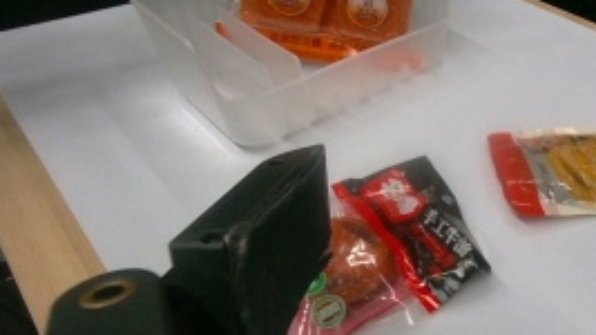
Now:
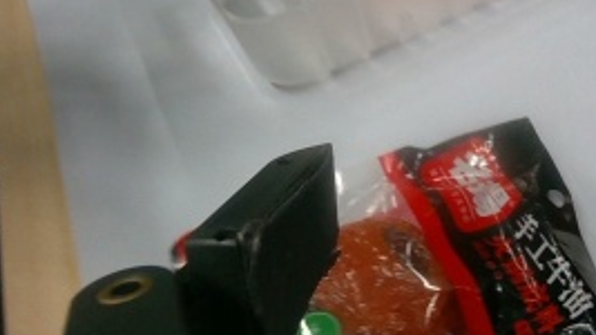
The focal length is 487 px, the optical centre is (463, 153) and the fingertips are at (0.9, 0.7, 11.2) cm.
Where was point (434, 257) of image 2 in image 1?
[377, 235]
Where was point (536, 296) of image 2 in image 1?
[440, 251]
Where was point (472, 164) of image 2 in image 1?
[393, 185]
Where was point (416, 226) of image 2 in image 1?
[363, 221]
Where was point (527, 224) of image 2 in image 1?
[431, 214]
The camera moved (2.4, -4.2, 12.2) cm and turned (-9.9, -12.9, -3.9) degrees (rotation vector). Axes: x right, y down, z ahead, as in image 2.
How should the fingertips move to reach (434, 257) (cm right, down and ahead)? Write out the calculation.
In image 1: (377, 235)
Lens distortion: small
Without the rotation = (377, 235) rotated by (9.9, 12.9, 3.9) degrees = (486, 147)
Parallax in y = 147 - 257 = -110 px
Pixels from centre = 147 - 153 = -6 px
Depth = (focal length * move down - pixels from centre * move ahead) / parallax = (487 * (-4.2) - (-6) * 12.2) / (-110) = (-2045.4 - (-73.2)) / (-110) = -1972.2 / (-110) = 17.9 cm
Right of the camera = (x - centre x) * depth / focal length = (434 - 463) * 17.9 / 487 = -1.1 cm
Down from the camera = (y - centre y) * depth / focal length = (257 - 153) * 17.9 / 487 = 3.8 cm
From the fingertips = (right, down, depth) - fingertips = (-1.1, 3.8, 17.9) - (0.9, 0.7, 11.2) = (-2.0, 3.1, 6.7) cm
Between the fingers? no
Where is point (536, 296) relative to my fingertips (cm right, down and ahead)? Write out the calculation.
In image 1: (440, 251)
Lens distortion: small
Without the rotation = (440, 251) rotated by (9.9, 12.9, 3.9) degrees = (546, 168)
Parallax in y = 168 - 296 = -128 px
Pixels from centre = 168 - 153 = 15 px
Depth = (focal length * move down - pixels from centre * move ahead) / parallax = (487 * (-4.2) - 15 * 12.2) / (-128) = (-2045.4 - 183) / (-128) = -2228.4 / (-128) = 17.4 cm
Right of the camera = (x - centre x) * depth / focal length = (536 - 463) * 17.4 / 487 = 2.6 cm
Down from the camera = (y - centre y) * depth / focal length = (296 - 153) * 17.4 / 487 = 5.1 cm
From the fingertips = (right, down, depth) - fingertips = (2.6, 5.1, 17.4) - (0.9, 0.7, 11.2) = (1.7, 4.4, 6.2) cm
Between the fingers? no
